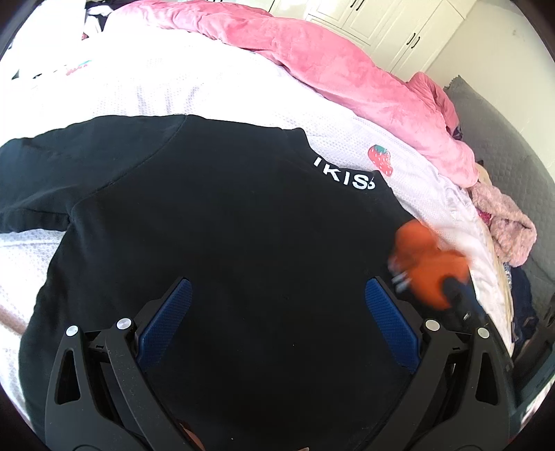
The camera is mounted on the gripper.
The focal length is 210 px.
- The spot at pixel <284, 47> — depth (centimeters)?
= 38.1
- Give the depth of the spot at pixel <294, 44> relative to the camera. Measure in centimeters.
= 37.3
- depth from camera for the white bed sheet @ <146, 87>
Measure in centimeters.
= 20.5
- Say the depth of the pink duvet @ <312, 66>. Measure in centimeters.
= 37.2
